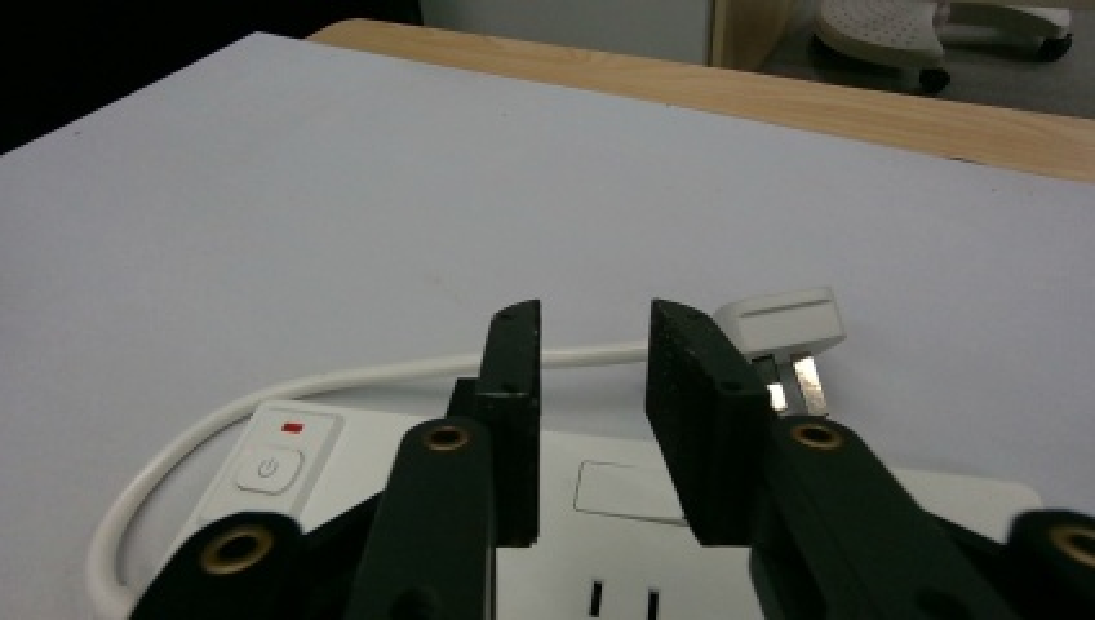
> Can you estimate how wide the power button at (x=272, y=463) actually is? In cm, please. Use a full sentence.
The real width of the power button at (x=272, y=463) is roughly 1.2 cm.
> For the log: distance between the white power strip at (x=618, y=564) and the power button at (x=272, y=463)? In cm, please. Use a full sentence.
The power button at (x=272, y=463) lies at a distance from the white power strip at (x=618, y=564) of about 10.0 cm.
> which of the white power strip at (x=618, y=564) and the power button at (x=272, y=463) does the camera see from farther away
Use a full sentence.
Between the white power strip at (x=618, y=564) and the power button at (x=272, y=463), the object deeper in the scene is the power button.
